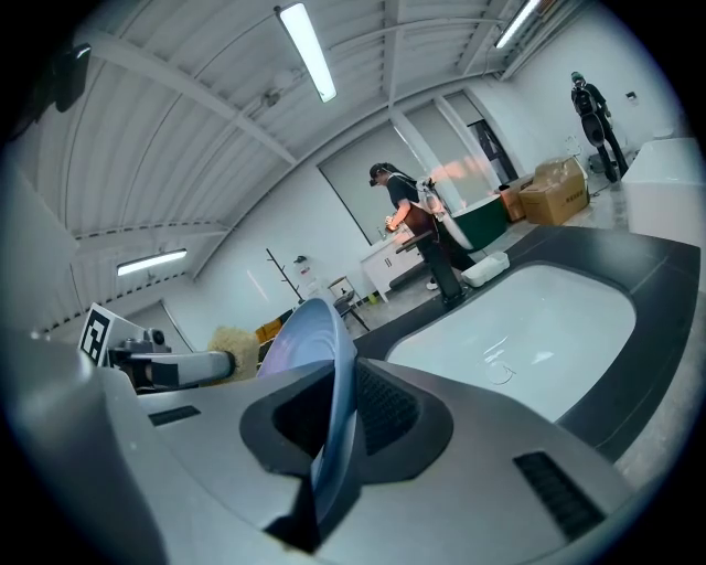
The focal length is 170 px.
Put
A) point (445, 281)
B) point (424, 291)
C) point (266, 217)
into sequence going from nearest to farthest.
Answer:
point (445, 281) < point (424, 291) < point (266, 217)

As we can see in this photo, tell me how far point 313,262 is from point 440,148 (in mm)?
3039

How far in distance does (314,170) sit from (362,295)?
2373 millimetres

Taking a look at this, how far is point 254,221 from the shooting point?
287.3cm

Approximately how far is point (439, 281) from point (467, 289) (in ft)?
0.267

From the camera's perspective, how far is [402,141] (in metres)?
2.385

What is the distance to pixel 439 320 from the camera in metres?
0.361

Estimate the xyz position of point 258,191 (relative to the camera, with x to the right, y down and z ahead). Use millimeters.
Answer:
(-1711, -1577, 2573)

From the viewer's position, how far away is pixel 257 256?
9.962 feet

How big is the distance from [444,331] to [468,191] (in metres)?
3.163

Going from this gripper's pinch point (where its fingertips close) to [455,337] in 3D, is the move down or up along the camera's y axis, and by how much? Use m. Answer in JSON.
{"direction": "down", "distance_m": 0.065}

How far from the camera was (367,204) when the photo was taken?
8.889 ft

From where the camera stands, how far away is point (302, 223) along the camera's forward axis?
280.9 cm

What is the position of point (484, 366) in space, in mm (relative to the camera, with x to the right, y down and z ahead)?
(207, 139, 205)

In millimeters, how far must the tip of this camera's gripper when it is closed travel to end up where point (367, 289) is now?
2828

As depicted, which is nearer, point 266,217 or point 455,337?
point 455,337

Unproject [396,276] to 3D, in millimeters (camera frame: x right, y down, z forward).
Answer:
(622, -35, 2371)

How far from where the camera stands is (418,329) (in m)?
0.378

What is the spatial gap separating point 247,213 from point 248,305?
1.943 meters

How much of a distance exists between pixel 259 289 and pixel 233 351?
3573mm

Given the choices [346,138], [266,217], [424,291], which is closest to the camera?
[424,291]

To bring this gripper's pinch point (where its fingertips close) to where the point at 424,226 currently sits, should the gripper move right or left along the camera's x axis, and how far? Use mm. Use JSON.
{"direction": "right", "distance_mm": 656}

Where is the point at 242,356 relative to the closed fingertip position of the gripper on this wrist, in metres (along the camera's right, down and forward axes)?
(-0.104, 0.025, 0.033)

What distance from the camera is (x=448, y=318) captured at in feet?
1.150

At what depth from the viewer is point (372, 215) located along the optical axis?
274.3cm

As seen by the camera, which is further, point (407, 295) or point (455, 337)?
point (407, 295)

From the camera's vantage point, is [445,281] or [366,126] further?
[366,126]
